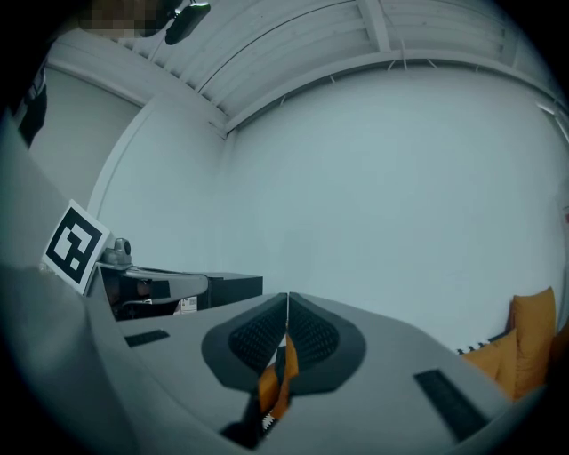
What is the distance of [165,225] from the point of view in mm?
853

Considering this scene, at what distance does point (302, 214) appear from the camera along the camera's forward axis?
0.739 meters

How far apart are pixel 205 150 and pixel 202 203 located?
23.63 inches

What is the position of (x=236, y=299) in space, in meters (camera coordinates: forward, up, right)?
(0.598, -0.354, -0.247)

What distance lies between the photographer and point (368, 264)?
20.64 inches

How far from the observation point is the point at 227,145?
53.57 inches

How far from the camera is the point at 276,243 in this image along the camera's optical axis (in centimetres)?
79.3

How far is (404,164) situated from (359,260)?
52.8 cm

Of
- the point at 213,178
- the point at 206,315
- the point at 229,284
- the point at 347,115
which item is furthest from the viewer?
the point at 213,178

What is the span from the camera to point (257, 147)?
3.626ft

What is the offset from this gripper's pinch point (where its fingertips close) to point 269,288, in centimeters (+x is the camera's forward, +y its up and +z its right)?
(65.1, -30.4, -9.4)

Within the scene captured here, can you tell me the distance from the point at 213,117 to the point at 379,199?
1815mm

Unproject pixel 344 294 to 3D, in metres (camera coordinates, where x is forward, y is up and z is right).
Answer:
(0.548, -0.301, 0.262)

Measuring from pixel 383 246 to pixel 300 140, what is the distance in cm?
84.7

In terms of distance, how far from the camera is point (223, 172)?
1254 millimetres

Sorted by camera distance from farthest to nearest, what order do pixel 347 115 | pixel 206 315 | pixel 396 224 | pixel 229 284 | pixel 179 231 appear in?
pixel 179 231 → pixel 347 115 → pixel 229 284 → pixel 396 224 → pixel 206 315

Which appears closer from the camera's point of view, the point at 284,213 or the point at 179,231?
the point at 284,213

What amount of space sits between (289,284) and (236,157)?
1.283m

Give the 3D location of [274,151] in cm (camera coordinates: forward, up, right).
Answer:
(97.0, 60.6, -9.8)

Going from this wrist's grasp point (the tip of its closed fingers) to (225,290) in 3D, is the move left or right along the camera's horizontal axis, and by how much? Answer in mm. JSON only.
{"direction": "left", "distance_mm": 273}

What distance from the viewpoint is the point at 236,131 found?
140.1cm

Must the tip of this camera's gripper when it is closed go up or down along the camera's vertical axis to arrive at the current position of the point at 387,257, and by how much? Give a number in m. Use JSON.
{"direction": "down", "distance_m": 0.070}

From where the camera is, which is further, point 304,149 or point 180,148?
point 180,148

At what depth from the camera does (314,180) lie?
2.434 ft

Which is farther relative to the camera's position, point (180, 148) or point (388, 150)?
point (180, 148)

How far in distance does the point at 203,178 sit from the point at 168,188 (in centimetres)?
35.9

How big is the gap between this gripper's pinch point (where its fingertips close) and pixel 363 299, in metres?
0.581
